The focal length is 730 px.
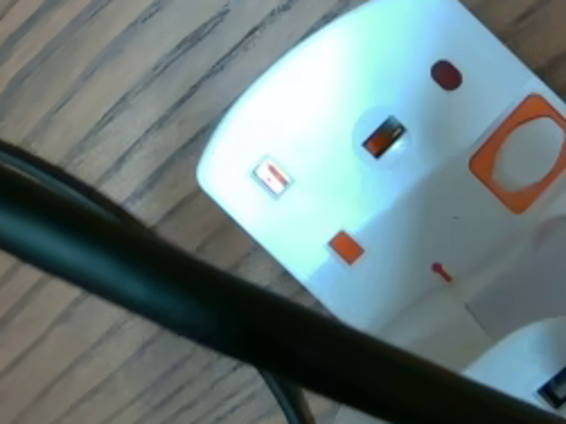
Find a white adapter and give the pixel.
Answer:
(528, 364)

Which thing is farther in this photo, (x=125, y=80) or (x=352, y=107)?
(x=125, y=80)

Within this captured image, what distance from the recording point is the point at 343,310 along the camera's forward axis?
16.3cm

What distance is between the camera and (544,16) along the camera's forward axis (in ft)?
0.560

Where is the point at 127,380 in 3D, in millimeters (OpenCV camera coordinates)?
(-43, 47, 198)

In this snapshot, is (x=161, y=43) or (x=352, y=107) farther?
(x=161, y=43)

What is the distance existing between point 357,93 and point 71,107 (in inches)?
3.02

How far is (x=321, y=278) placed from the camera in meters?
0.162

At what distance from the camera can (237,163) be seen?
159 millimetres

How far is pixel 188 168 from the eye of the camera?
18.5 centimetres

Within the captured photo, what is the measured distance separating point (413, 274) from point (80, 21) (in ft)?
0.333

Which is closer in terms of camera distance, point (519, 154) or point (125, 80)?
point (519, 154)

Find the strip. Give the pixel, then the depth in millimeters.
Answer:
(395, 102), 152 millimeters

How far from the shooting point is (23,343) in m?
0.200

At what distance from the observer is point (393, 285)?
15.9 centimetres

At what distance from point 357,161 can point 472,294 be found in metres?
0.037

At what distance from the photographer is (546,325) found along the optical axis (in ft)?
0.413

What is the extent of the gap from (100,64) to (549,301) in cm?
11.8

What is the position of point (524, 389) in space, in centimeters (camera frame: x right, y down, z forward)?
(4.0, 3.0, 12.7)

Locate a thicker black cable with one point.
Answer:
[59, 237]
